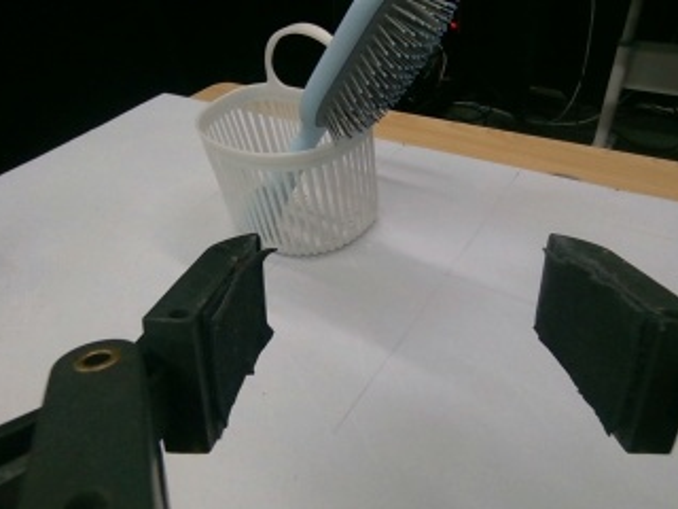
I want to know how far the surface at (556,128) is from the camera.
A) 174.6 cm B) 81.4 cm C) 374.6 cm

A) 174.6 cm

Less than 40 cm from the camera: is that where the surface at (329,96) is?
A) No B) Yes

B) Yes

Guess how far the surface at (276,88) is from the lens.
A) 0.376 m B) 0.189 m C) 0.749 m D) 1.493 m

A) 0.376 m

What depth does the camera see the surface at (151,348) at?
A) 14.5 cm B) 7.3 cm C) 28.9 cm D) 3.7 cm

B) 7.3 cm

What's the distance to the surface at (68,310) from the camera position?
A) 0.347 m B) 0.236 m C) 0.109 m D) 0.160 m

A) 0.347 m

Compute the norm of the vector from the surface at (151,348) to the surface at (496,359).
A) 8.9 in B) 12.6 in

A) 8.9 in

